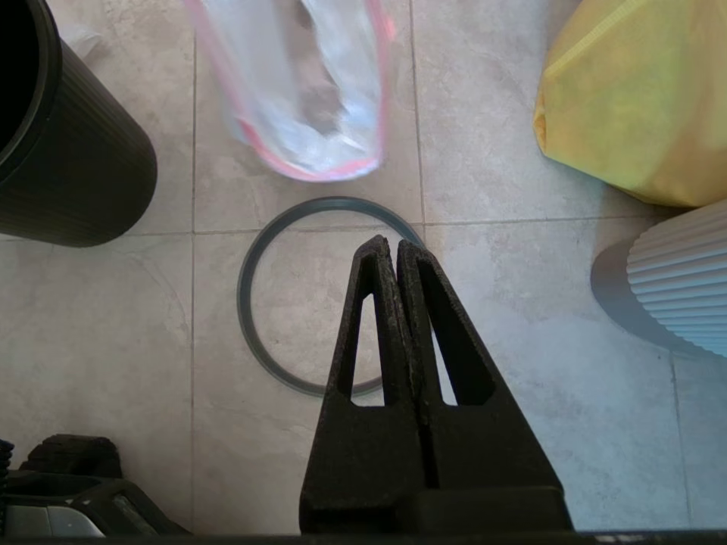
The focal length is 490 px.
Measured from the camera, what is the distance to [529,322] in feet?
2.051

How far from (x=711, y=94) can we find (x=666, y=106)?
75mm

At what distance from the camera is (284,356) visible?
2.049ft

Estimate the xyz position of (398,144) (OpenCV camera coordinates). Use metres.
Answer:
(0.048, -0.173, 0.657)

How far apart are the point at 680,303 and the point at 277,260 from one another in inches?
18.12

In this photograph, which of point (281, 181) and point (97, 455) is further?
point (281, 181)

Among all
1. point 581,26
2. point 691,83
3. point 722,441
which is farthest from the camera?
point 722,441

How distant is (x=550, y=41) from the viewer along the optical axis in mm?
670

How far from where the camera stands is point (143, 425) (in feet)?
2.012

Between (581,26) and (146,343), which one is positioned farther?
(146,343)

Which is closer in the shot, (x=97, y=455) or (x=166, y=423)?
(x=97, y=455)

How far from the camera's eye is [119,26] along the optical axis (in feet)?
2.215

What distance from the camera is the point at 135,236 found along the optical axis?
2.122 feet

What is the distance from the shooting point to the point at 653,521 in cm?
59.4

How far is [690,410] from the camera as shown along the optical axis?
2.002 feet

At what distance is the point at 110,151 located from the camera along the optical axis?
0.512 metres

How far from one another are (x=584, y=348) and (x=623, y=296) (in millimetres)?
97

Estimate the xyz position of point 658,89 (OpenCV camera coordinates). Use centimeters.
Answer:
(29.7, -18.4, 48.3)

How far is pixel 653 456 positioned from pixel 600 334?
0.537 feet

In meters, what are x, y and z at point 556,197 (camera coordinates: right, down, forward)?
(0.257, -0.100, 0.644)

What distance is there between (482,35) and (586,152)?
0.235 metres

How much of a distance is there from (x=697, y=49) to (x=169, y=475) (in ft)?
2.398

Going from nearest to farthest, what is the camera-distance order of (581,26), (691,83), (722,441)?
(691,83), (581,26), (722,441)
